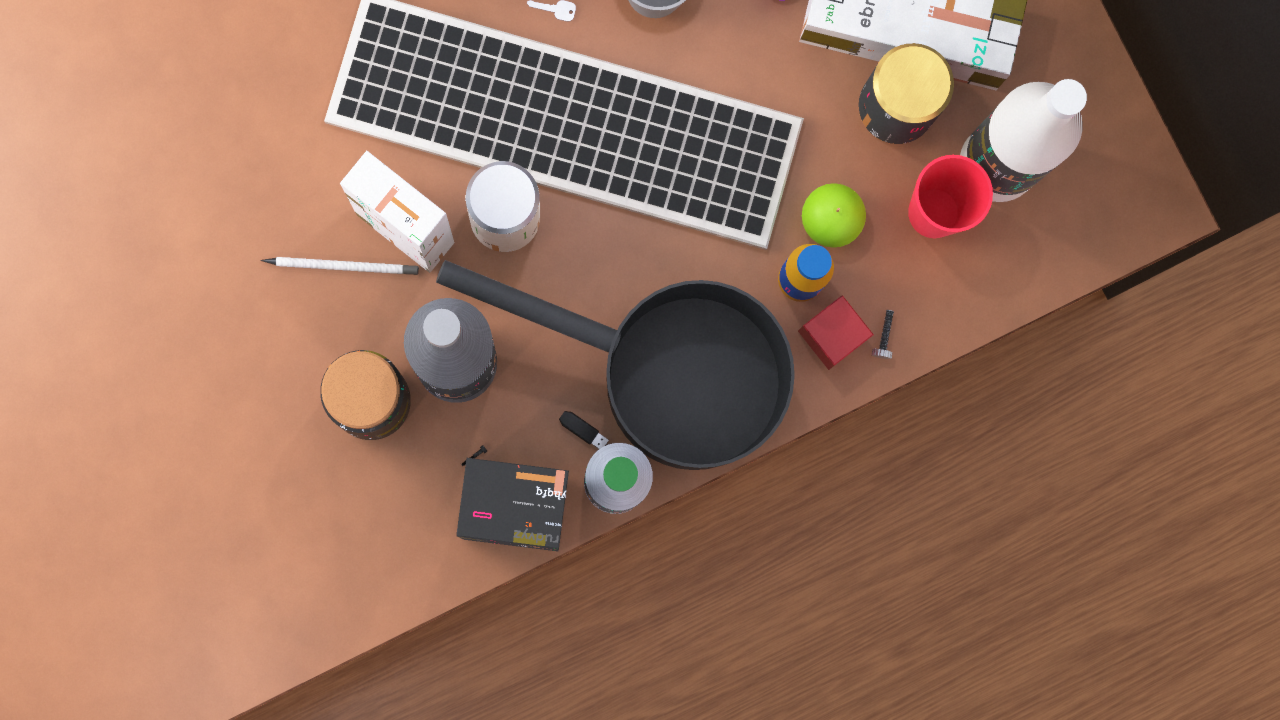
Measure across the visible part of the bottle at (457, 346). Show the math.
Real span ≈ 7.3 cm
Edges: (413, 369), (490, 330)
Apparent span = √((490 − 413)² + (369 − 330)²) = 86 px
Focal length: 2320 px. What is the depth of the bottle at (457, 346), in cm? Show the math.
Depth = focal length × real span ÷ apparent span = 2320 × 7.3 ÷ 86 = 196.9 cm
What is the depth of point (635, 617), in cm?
278.8
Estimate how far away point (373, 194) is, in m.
2.016
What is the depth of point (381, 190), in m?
2.017
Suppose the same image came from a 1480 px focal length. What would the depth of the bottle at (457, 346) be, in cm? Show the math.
Depth = focal length × real span ÷ apparent span = 1480 × 7.3 ÷ 86 = 125.6 cm
